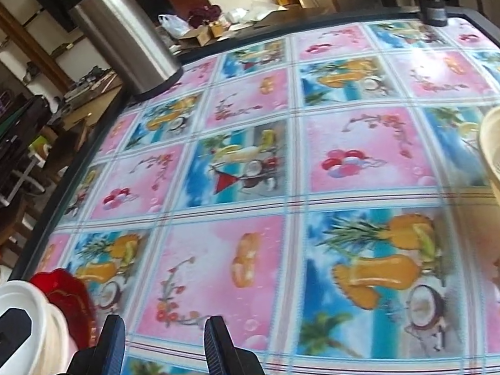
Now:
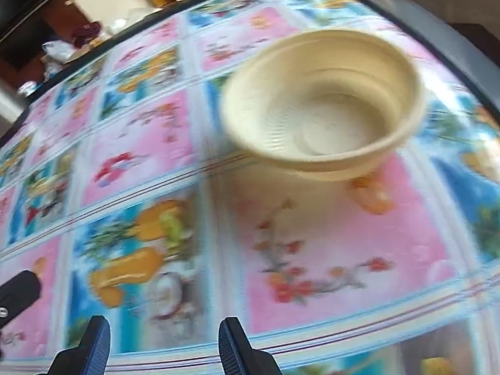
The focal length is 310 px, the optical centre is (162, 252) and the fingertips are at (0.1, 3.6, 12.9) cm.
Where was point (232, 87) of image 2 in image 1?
[482, 128]
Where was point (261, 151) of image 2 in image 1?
out of view
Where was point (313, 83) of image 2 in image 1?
out of view
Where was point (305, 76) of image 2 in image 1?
out of view
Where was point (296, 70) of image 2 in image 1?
out of view
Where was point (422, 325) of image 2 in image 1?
out of view
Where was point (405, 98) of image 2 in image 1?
out of view
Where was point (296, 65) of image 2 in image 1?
out of view
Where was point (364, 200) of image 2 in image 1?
out of view
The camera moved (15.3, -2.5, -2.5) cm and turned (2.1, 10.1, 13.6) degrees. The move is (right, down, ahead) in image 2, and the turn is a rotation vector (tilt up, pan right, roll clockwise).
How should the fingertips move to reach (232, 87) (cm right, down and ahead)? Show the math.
Same point in image 1: (482, 128)
Lens distortion: too large to triangulate
Depth ≈ 20.1 cm
Right of the camera ≈ 5.2 cm
Down from the camera ≈ -12.2 cm
From the fingertips = (right, down, depth) - fingertips = (5.2, -12.2, 20.1) - (0.1, 3.6, 12.9) = (5.1, -15.8, 7.2) cm
Would closing now pinch that exact spot? no
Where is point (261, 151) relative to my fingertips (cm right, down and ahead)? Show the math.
Same point in image 1: out of view, so can't triangulate
Depth ≈ 15.8 cm
Right of the camera ≈ 5.4 cm
Down from the camera ≈ -5.6 cm
From the fingertips = (right, down, depth) - fingertips = (5.4, -5.6, 15.8) - (0.1, 3.6, 12.9) = (5.3, -9.2, 2.9) cm
Would closing now pinch that exact spot? no
